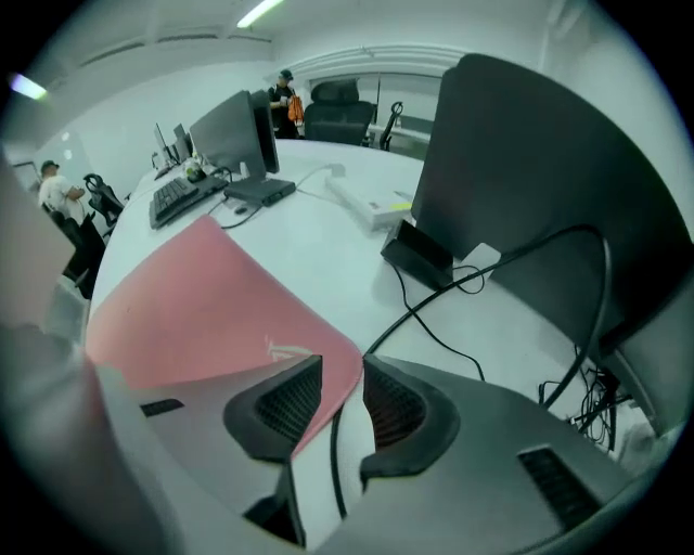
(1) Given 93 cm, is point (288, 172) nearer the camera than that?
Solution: Yes
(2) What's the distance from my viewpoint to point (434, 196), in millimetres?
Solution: Roughly 178 mm
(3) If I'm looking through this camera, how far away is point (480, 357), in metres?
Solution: Roughly 0.14 m
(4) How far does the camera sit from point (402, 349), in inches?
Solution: Roughly 6 in
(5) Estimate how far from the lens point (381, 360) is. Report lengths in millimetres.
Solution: Roughly 96 mm
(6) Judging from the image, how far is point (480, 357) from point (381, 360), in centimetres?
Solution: Roughly 14 cm
